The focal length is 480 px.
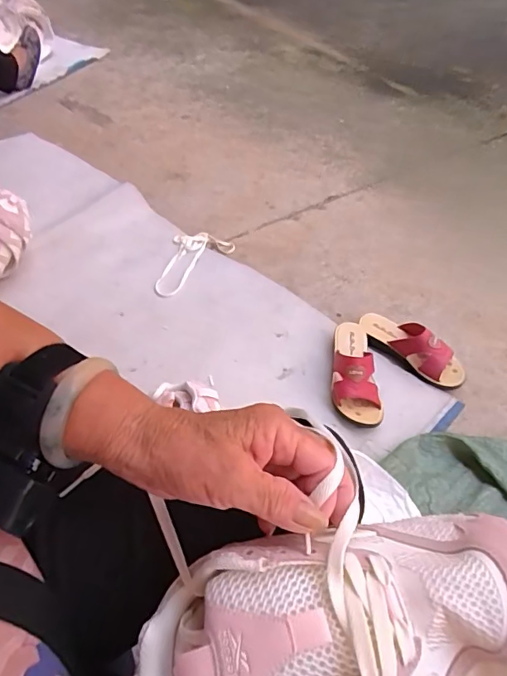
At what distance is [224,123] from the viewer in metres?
1.620

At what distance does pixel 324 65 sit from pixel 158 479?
218.1 cm

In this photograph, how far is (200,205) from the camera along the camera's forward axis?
4.379 feet

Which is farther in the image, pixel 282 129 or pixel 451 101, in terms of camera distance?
pixel 451 101

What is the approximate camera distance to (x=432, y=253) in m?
1.203

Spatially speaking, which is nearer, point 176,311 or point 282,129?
point 176,311

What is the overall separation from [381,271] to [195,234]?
0.477m

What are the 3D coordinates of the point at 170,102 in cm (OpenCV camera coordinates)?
(-30.3, -85.7, 176.3)

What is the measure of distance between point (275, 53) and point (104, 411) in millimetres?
2210

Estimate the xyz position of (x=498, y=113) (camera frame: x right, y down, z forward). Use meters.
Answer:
(0.867, -0.797, 1.718)

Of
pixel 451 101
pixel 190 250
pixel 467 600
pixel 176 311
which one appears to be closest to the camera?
pixel 467 600

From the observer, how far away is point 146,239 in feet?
4.036

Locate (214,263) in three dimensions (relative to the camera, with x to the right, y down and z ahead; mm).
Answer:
(-95, -181, 1169)

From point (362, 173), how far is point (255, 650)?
140.7 cm

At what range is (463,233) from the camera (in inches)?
50.32

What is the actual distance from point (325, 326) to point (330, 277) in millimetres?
184

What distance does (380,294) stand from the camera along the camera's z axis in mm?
1115

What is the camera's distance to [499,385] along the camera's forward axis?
3.117ft

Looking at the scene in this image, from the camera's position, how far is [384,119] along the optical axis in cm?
170.2

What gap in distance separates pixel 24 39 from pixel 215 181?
98.7 centimetres

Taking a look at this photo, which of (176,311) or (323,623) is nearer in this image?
(323,623)

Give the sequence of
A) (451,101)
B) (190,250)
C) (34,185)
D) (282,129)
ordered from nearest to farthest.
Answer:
(190,250) < (34,185) < (282,129) < (451,101)

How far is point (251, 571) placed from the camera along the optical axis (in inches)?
10.24
